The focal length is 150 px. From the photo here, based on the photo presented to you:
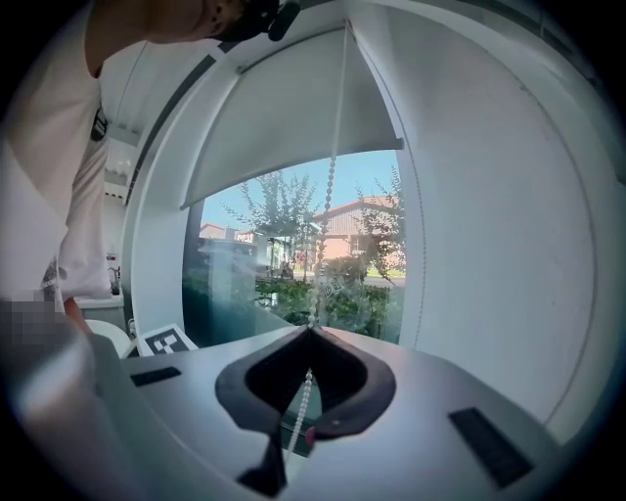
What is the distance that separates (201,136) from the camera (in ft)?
1.49

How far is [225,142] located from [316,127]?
33.3 cm

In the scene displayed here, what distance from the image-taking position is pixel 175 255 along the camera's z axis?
1.384 feet

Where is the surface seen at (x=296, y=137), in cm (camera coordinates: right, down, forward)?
(-3.8, -25.9, 28.5)

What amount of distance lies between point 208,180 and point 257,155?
0.673 ft

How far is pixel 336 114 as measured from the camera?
255mm

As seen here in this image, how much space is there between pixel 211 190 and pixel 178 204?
0.21 meters

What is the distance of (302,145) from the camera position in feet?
0.91

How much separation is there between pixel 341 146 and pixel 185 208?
1.845 feet

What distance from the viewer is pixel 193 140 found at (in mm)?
425

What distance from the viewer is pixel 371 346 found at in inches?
2.88

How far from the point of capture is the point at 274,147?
0.997 ft

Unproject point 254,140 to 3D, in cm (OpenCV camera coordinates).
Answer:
(-15.9, -30.3, 33.1)

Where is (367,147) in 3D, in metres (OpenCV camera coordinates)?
(0.099, -0.193, 0.231)

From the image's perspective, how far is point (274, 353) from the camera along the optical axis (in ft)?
0.22

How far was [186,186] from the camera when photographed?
44.0 cm
